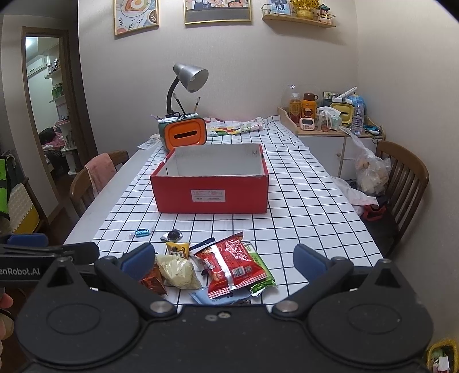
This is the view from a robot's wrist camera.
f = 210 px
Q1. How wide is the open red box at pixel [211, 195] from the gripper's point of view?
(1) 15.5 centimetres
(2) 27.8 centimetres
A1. 2

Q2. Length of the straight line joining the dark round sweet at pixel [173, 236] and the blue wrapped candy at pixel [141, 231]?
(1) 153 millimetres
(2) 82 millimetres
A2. 2

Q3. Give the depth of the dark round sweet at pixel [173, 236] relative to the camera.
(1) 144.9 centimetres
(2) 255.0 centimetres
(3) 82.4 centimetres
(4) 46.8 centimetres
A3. 4

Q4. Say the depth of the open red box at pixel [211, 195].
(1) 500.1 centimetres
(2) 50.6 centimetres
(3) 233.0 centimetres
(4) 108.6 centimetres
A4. 2

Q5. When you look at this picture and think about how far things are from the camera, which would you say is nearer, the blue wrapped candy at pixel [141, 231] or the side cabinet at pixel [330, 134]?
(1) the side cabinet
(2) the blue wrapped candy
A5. 2

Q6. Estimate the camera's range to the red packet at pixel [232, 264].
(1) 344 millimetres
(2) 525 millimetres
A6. 1

